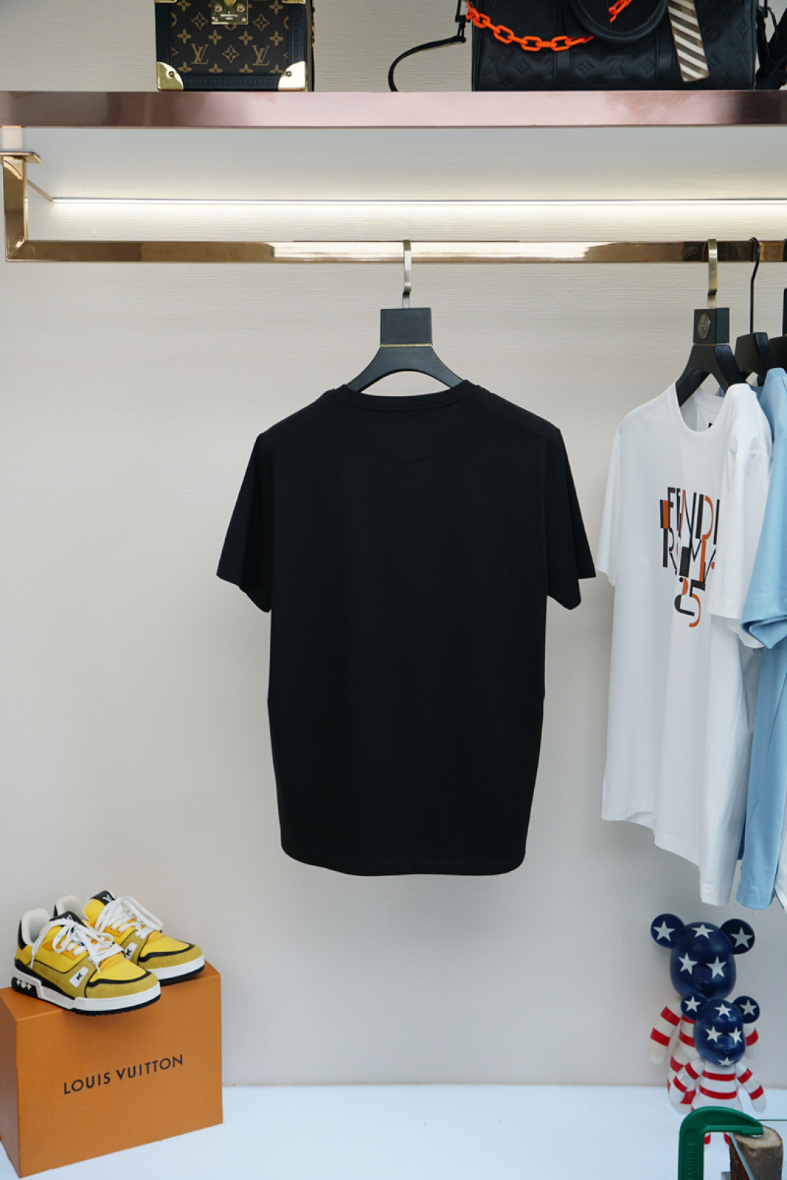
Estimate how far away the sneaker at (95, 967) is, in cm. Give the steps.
Edge pixels: (17, 942), (160, 993)
True size across the line of sight: about 24.9 cm
Size in the image = sqrt((160 - 17)^2 + (993 - 942)^2) = 152 px
Focal length: about 1280 px
Depth = focal length * true size / size in the image = 1280 * 24.9 / 152 = 209.7 cm
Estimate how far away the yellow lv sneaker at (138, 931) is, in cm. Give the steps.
Edge pixels: (66, 896), (192, 976)
True size across the line of sight: about 25.7 cm
Size in the image = sqrt((192 - 66)^2 + (976 - 896)^2) = 149 px
Depth = focal length * true size / size in the image = 1280 * 25.7 / 149 = 220.8 cm
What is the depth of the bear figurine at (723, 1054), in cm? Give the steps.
Edge pixels: (719, 997), (719, 1107)
True size across the line of sight: about 18.1 cm
Size in the image = 1107 - 997 = 110 px
Depth = focal length * true size / size in the image = 1280 * 18.1 / 110 = 210.6 cm
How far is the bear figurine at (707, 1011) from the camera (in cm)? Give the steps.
Edge pixels: (673, 914), (687, 1113)
True size across the line of sight: about 34.8 cm
Size in the image = sqrt((687 - 673)^2 + (1113 - 914)^2) = 199 px
Depth = focal length * true size / size in the image = 1280 * 34.8 / 199 = 223.8 cm
